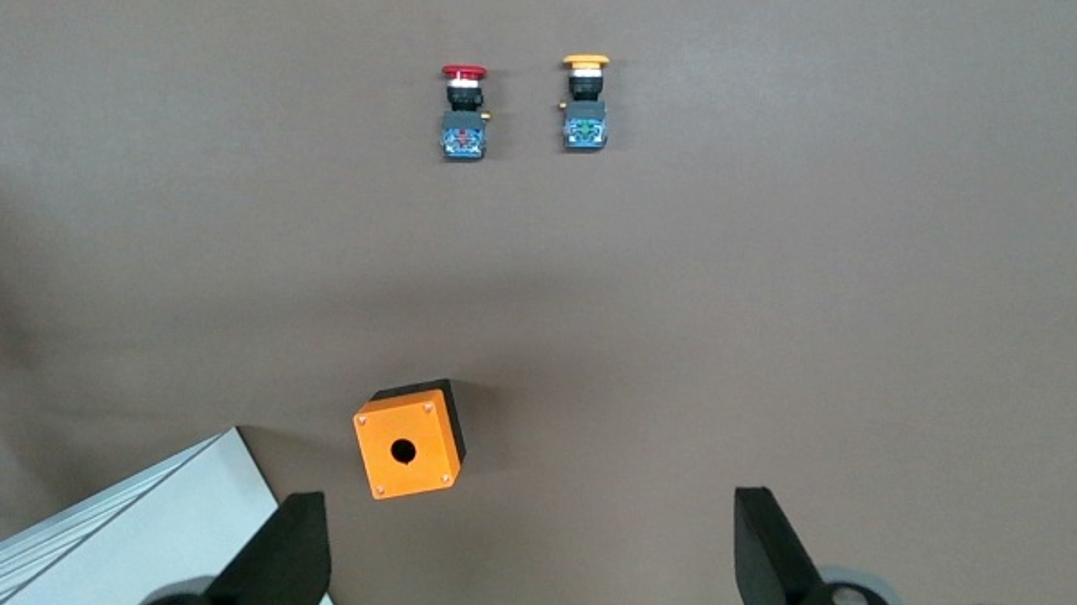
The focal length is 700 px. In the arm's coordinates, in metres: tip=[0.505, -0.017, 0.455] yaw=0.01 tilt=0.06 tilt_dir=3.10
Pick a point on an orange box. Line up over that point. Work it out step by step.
Orange box: pixel (407, 426)
Where the gripper would land: (590, 258)
Gap right in the picture ~ -0.153 m
Gap up in the picture ~ -0.133 m
Picture right, in the arm's axes = (cos(yaw), sin(yaw)) = (cos(0.01), sin(0.01)) = (1.000, 0.010)
Picture up, in the arm's axes = (-sin(yaw), cos(yaw)) = (-0.010, 1.000)
Move = gap right * picture right + gap up * picture up = -0.153 * (1.000, 0.010) + (-0.133) * (-0.010, 1.000) = (-0.152, -0.135) m
Target = tip + move = (0.505, -0.017) + (-0.152, -0.135) = (0.353, -0.152) m
Length of the move = sqrt((-0.152)**2 + (-0.135)**2) = 0.203 m
Lined up to begin with (within 0.02 m)? 0.203 >= 0.02, so no
